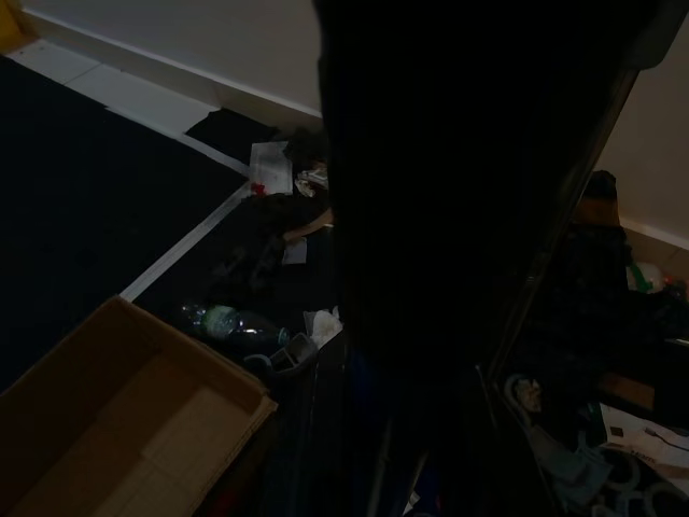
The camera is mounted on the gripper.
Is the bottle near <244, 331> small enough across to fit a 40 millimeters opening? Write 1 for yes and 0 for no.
0
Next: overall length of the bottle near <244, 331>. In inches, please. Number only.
7.3
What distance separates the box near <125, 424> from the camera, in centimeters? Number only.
65.6
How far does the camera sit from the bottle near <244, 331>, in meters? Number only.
0.729
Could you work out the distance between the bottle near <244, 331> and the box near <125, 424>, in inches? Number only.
8.7
